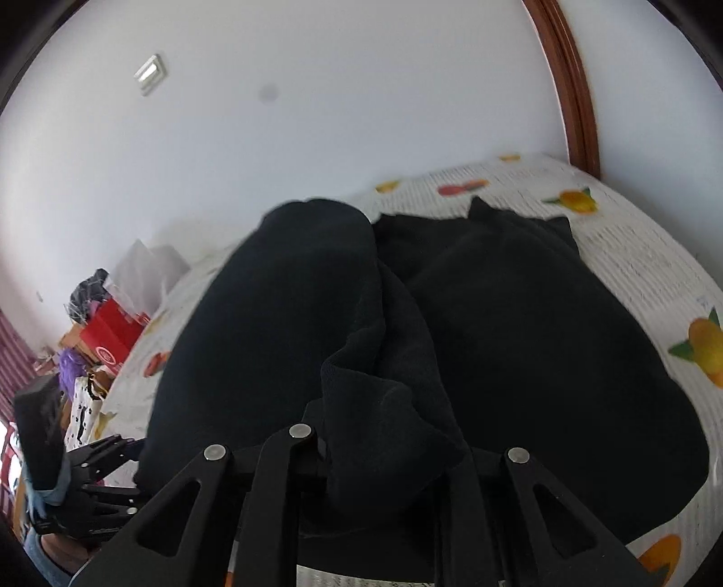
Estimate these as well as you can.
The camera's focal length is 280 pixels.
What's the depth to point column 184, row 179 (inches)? The camera is 20.2 in from point column 184, row 179.
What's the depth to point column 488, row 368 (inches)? The camera is 5.5 in from point column 488, row 368.
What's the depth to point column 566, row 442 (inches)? The camera is 3.8 in from point column 566, row 442.
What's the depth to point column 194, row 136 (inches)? The camera is 17.5 in from point column 194, row 136.
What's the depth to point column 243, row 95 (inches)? The camera is 15.7 in from point column 243, row 95.
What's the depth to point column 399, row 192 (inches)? The camera is 17.6 in from point column 399, row 192.
